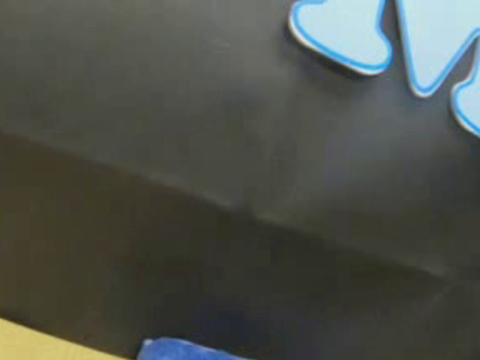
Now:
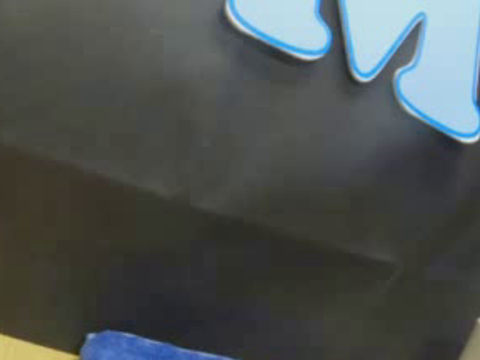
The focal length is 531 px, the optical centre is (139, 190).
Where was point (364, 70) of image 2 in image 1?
[423, 85]
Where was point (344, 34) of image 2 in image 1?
[404, 48]
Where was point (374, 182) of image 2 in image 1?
[430, 196]
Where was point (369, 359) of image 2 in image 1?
out of view
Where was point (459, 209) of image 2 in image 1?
out of view
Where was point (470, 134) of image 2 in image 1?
out of view
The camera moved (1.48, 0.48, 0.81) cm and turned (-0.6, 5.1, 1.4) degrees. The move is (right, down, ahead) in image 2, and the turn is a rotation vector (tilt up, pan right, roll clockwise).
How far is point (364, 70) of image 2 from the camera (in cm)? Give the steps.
Match in image 1: (423, 85)
Lens distortion: too large to triangulate
Depth: about 51.6 cm
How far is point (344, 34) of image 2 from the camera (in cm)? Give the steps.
Match in image 1: (404, 48)
Lens distortion: too large to triangulate
Depth: about 51.4 cm
